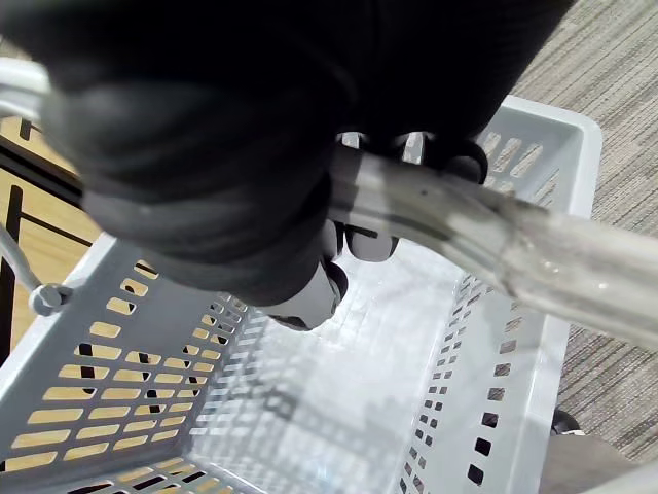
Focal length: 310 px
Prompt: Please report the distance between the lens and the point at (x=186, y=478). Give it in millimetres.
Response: 287mm

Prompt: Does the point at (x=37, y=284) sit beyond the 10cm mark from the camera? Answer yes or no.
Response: Yes

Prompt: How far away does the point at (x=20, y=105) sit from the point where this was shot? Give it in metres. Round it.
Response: 0.07m

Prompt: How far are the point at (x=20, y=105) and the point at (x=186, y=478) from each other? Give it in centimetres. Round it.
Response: 33cm

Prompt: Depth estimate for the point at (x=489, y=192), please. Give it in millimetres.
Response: 69mm

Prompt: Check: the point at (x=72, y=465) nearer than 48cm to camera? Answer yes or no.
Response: Yes

